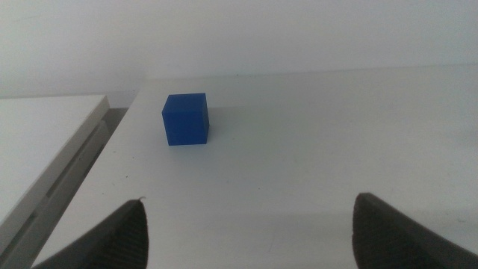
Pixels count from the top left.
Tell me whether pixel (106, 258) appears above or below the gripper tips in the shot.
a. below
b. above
a
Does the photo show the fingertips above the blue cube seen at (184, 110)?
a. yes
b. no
b
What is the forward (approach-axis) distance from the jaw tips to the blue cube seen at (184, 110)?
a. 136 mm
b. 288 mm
b
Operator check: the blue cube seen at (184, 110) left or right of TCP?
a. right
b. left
b
